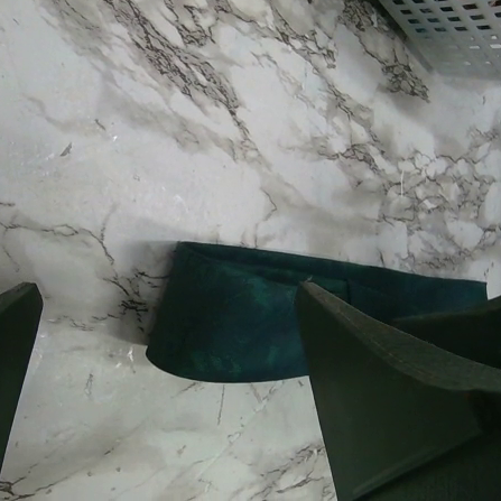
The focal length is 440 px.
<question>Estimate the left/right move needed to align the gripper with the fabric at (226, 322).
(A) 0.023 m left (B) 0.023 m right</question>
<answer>B</answer>
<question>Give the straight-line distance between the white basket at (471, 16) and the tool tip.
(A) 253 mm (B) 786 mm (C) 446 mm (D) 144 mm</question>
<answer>A</answer>
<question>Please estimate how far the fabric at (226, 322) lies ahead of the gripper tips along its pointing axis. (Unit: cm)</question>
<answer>1.1 cm</answer>
